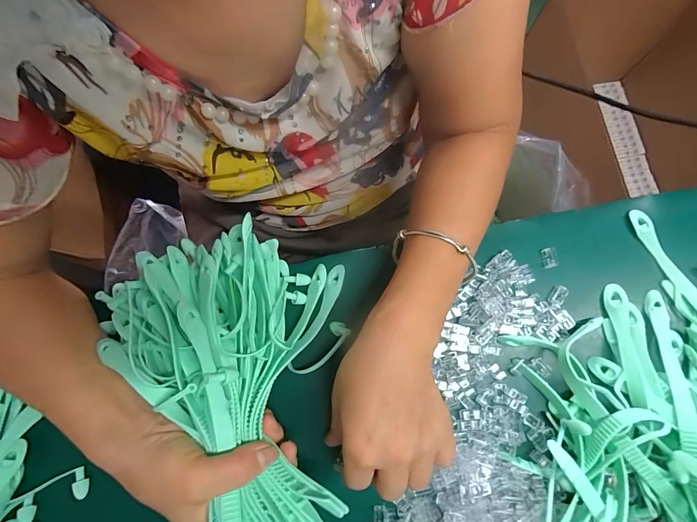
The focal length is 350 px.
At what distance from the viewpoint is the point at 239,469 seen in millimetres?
214

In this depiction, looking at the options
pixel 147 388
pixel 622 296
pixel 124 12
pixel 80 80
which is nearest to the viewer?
pixel 124 12

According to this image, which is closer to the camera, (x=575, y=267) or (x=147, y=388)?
(x=147, y=388)

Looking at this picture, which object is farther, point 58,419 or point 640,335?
point 640,335

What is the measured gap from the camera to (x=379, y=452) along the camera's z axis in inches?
8.24

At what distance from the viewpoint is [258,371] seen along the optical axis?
262mm

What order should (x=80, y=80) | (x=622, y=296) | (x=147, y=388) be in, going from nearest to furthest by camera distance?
(x=80, y=80) < (x=147, y=388) < (x=622, y=296)

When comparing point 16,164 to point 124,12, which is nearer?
point 124,12

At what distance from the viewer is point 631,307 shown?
293 millimetres

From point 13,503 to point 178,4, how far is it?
1.271ft

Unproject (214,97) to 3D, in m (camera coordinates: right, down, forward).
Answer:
(-0.089, -0.108, 0.241)

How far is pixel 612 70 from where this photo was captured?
96.9 centimetres

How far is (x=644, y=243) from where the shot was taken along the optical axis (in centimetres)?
31.3

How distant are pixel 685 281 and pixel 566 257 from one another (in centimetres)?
10.1

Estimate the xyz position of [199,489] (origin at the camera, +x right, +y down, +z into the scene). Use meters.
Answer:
(-0.089, 0.138, 0.205)

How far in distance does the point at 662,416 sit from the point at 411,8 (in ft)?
1.117

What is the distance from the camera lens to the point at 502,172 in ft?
0.920

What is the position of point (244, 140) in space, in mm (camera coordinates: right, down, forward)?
(-80, -92, 275)

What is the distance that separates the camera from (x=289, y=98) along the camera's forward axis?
9.68 inches

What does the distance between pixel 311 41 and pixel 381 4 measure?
0.045 m

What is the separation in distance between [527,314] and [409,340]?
13.4 cm

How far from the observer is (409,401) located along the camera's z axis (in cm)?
22.0

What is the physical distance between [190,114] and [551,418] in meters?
0.365
